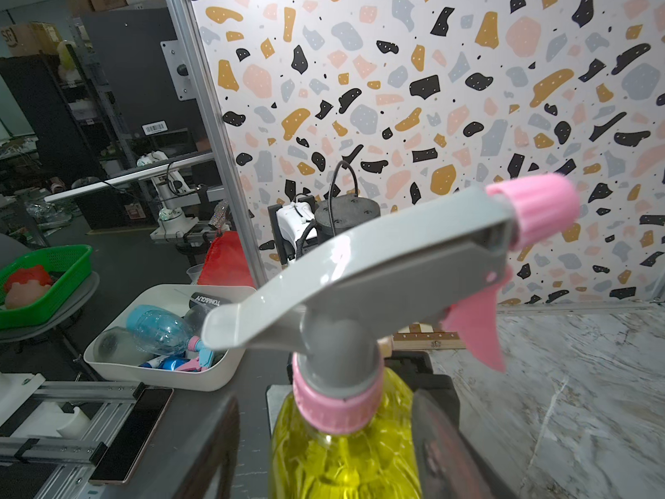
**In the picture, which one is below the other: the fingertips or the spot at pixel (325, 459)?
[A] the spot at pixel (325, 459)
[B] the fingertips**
[A] the spot at pixel (325, 459)

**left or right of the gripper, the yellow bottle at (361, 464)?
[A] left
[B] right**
[B] right

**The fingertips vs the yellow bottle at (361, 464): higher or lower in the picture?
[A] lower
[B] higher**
[B] higher

